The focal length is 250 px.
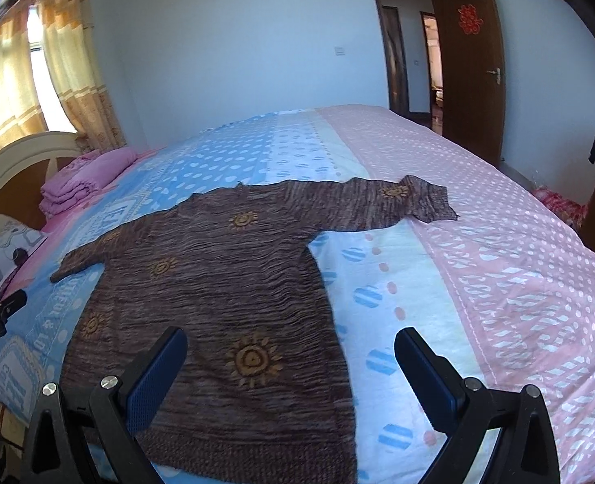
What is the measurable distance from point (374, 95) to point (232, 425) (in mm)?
2507

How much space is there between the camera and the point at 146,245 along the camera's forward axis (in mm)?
421

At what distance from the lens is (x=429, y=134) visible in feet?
2.339

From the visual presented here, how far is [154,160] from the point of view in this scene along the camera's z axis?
3.326 feet

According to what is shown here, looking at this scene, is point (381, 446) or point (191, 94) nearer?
point (381, 446)

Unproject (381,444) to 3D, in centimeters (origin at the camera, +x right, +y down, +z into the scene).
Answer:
(7.2, 16.5, 14.8)

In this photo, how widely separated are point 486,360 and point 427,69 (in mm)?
4502

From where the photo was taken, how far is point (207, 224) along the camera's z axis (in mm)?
420

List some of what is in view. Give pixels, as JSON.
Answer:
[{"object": "brown door", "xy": [471, 66]}]

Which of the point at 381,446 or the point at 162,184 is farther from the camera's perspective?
the point at 162,184

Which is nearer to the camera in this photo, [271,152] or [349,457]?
[349,457]

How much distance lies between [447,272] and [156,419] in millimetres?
357

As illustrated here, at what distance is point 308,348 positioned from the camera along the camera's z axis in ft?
0.718

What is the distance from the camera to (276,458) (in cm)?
14.7

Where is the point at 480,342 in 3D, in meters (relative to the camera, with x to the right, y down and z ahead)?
(0.182, 0.095, 0.183)

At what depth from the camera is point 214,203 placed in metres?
0.476

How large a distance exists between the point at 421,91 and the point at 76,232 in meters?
4.517

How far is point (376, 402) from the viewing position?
17.6cm
